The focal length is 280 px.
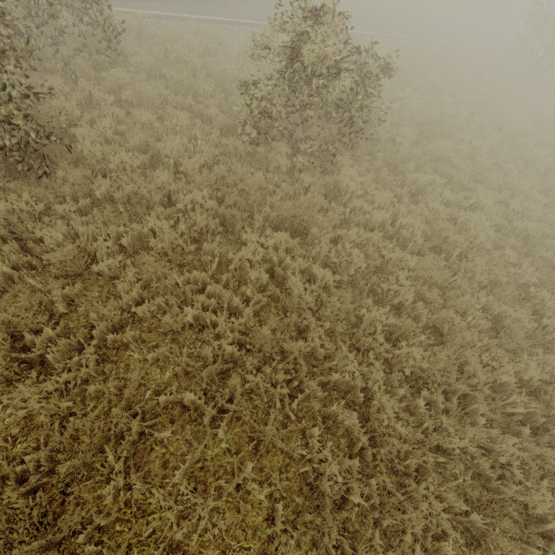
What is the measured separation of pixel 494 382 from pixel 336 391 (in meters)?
2.80

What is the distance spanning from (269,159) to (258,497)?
5.96 metres

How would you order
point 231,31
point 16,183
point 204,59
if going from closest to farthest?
point 16,183 → point 204,59 → point 231,31

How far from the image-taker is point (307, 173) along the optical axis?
6.67 meters

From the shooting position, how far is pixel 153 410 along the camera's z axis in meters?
3.37

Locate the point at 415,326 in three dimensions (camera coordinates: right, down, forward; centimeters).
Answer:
(219, 78, 439)

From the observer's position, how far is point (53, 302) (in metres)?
3.77

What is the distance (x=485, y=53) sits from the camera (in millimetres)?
18125

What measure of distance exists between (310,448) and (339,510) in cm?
68

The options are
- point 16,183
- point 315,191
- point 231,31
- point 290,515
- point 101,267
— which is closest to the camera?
point 290,515

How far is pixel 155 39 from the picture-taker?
30.1ft

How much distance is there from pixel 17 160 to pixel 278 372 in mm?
5844

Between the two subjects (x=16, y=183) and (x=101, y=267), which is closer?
(x=101, y=267)

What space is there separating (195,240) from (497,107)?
15.1 m

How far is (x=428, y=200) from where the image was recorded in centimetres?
683

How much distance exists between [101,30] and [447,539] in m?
11.7

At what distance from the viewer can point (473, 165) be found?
838cm

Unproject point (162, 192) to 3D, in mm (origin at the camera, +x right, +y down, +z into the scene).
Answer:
(-2150, -1598, 5191)

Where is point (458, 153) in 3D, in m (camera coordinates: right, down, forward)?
(5.58, -3.84, 8.57)

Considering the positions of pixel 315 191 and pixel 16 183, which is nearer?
pixel 16 183

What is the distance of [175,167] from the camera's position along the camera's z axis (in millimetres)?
5973

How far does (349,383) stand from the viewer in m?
3.82

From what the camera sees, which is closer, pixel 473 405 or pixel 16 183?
pixel 473 405
